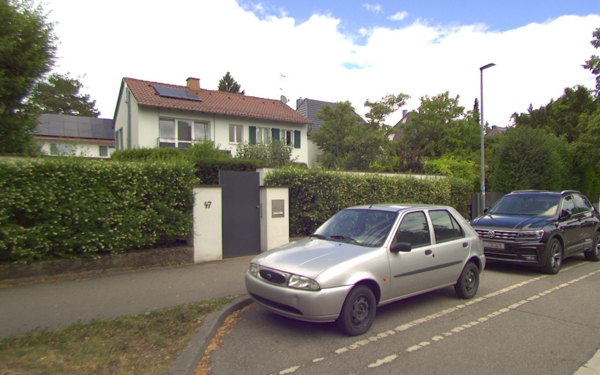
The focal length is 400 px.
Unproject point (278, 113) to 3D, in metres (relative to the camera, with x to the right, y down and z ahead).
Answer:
(-1.45, -4.78, 27.11)

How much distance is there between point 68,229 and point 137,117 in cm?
1716

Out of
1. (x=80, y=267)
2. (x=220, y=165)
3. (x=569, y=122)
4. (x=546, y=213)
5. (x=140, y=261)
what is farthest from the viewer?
(x=569, y=122)

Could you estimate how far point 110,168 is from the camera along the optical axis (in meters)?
6.79

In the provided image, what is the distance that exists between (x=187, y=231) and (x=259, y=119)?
756 inches

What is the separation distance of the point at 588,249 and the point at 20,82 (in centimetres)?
1301

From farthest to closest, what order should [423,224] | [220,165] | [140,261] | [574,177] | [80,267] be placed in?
[574,177] > [220,165] > [140,261] > [80,267] > [423,224]

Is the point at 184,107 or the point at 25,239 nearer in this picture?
the point at 25,239

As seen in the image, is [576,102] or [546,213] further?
[576,102]

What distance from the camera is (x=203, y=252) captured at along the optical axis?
7856mm

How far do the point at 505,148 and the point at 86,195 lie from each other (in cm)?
1752

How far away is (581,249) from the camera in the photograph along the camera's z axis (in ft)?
27.9

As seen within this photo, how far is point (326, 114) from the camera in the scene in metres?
15.6

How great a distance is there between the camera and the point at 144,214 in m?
7.05

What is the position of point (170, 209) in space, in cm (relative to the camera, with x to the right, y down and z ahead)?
(-255, 41, 800)

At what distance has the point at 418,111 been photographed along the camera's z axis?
44682mm

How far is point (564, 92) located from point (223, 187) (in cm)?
3379

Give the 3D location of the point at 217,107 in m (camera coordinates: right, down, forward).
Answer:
(-4.98, -4.63, 24.49)

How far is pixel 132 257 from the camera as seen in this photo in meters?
7.01

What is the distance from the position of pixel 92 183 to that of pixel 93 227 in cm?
73

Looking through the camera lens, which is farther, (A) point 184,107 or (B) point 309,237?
(A) point 184,107

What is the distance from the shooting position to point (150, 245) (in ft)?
24.8

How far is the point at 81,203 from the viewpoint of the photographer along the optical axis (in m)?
6.41
